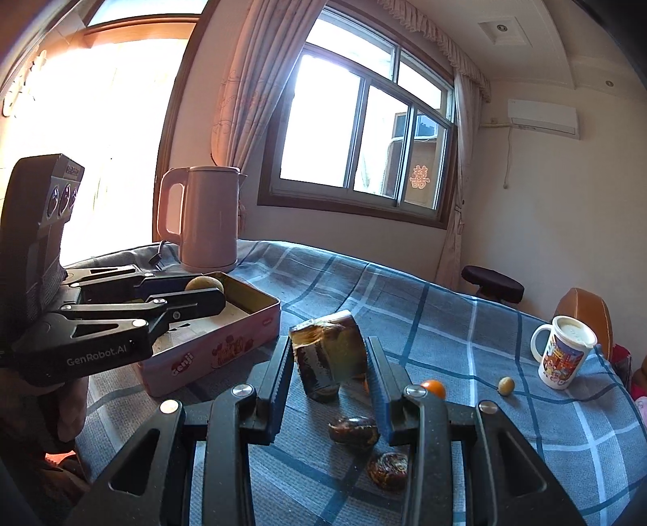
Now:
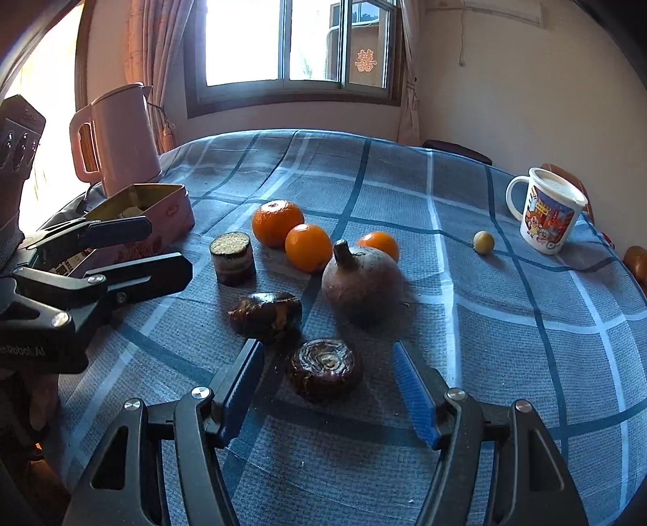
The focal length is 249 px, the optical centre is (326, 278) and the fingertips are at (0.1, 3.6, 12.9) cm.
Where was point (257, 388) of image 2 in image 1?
[342, 478]
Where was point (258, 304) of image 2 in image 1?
[360, 426]
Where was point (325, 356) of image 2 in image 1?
[397, 463]
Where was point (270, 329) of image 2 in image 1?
[364, 443]
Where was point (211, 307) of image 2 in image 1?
[304, 416]
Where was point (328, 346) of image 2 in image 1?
[399, 457]
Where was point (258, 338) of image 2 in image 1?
[349, 446]
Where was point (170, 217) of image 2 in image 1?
[264, 326]
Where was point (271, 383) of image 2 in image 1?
[352, 476]
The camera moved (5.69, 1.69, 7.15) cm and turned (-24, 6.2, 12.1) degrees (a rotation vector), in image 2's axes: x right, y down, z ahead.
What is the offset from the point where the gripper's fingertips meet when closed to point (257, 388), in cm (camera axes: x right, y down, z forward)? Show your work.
Match in image 1: (342, 478)
Lens distortion: too large to triangulate
Estimated depth ≈ 12.5 cm
Right of the camera ≈ -3.8 cm
Down from the camera ≈ 6.1 cm
From the fingertips = (right, down, depth) - fingertips = (-3.8, 6.1, 12.5) - (0.1, 3.6, 12.9) = (-3.9, 2.5, -0.4) cm
Would the fingertips close on that exact spot? no
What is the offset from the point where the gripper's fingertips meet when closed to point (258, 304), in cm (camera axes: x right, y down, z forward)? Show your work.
Match in image 1: (360, 426)
Lens distortion: too large to triangulate
Estimated depth ≈ 12.7 cm
Right of the camera ≈ -3.6 cm
Down from the camera ≈ 1.4 cm
From the fingertips = (right, down, depth) - fingertips = (-3.6, 1.4, 12.7) - (0.1, 3.6, 12.9) = (-3.7, -2.2, -0.2) cm
Would the fingertips close on that exact spot? no
